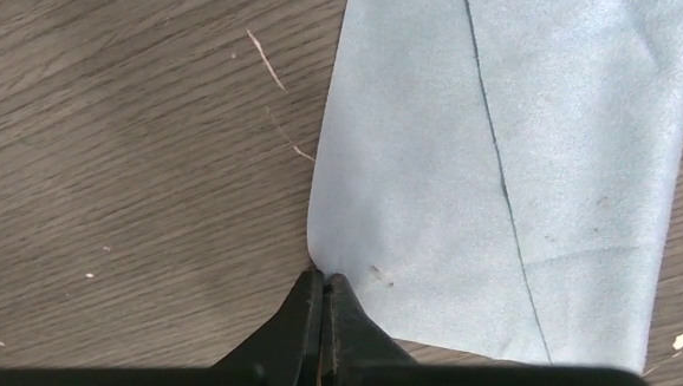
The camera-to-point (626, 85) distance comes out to 12.8 cm.
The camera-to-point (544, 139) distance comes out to 13.3 cm.
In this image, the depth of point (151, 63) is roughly 13.1 cm.
